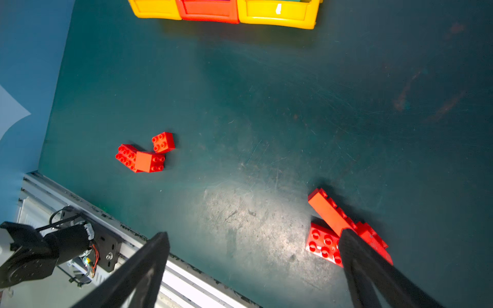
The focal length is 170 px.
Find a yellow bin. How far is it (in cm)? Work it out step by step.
Location: (264, 12)
Edges: (238, 14), (316, 14)
Apparent span = 316 - 238 = 78 px
Actual span ≈ 11.7 cm
Depth = focal length · actual span / apparent span = 170 · 11.7 / 78 = 25.5 cm
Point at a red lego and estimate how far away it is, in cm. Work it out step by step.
Location: (163, 141)
Edges: (153, 145), (173, 140)
Apparent span = √((173 - 153)² + (145 - 140)²) = 21 px
Actual span ≈ 3.9 cm
Depth = focal length · actual span / apparent span = 170 · 3.9 / 21 = 31.6 cm
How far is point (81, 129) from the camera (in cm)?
42.4
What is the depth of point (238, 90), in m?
0.304
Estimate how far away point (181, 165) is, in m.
0.330
